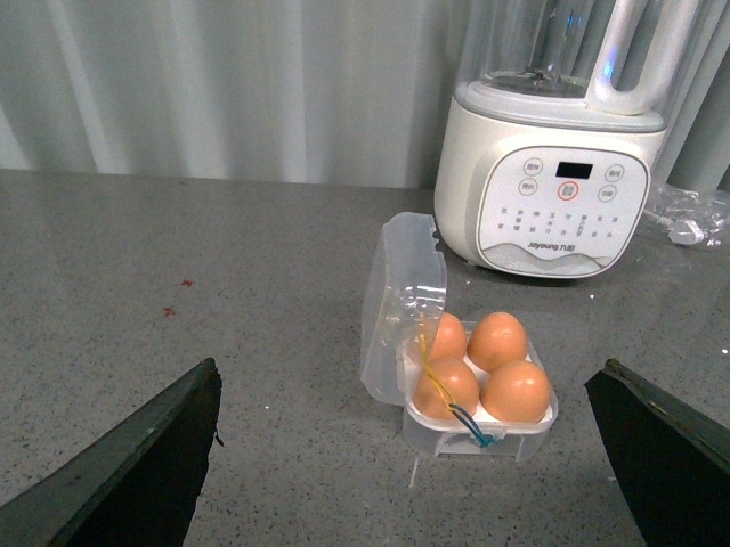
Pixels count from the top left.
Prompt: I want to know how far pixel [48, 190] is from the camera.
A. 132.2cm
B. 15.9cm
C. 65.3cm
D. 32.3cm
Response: C.

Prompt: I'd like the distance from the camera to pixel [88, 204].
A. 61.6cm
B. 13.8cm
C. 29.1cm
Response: A.

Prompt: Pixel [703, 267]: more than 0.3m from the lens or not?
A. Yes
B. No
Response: A.

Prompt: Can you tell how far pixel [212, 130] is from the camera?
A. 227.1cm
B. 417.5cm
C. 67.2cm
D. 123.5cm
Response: C.

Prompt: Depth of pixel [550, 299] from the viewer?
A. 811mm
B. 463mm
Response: B.

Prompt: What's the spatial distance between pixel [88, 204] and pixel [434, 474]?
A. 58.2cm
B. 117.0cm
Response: A.

